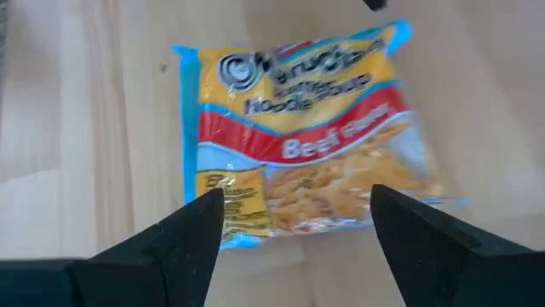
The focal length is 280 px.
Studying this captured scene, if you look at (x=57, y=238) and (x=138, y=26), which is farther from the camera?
(x=138, y=26)

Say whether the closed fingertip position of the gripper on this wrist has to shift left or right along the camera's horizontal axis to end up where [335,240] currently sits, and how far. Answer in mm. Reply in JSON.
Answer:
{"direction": "right", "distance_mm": 25}

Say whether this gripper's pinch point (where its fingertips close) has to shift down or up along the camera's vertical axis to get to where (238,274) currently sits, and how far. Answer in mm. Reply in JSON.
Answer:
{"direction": "down", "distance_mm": 49}

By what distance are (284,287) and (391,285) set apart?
5.7 cm

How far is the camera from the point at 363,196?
133mm

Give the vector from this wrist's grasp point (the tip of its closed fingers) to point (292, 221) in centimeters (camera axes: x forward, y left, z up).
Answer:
(2.6, 0.1, -1.5)

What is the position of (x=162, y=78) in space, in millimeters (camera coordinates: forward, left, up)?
(192, 77, 52)

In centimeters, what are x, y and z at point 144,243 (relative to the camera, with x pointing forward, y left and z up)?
(6.3, 2.9, -2.1)

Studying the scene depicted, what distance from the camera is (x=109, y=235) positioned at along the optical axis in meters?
0.166

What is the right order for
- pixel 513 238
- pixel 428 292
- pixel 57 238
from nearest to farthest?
pixel 428 292 → pixel 513 238 → pixel 57 238

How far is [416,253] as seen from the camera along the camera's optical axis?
77mm

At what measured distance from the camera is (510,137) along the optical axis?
161mm

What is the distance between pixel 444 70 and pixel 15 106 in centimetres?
29.8

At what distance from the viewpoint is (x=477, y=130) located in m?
0.164

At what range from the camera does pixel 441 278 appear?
0.068m

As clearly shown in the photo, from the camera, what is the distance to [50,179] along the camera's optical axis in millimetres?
179

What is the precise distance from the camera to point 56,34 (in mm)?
212

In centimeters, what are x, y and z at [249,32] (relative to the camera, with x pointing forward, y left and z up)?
(19.7, 1.6, 8.6)

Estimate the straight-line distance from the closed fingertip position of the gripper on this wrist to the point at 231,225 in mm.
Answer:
44

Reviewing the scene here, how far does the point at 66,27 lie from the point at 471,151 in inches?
11.72

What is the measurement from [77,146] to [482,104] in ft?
0.857

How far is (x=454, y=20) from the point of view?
0.185 metres

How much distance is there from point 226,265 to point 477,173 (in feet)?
0.499

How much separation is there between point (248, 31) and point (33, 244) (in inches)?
7.70

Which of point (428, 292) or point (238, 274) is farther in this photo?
point (238, 274)

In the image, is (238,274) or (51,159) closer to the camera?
(238,274)

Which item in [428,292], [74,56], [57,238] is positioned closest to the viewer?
[428,292]
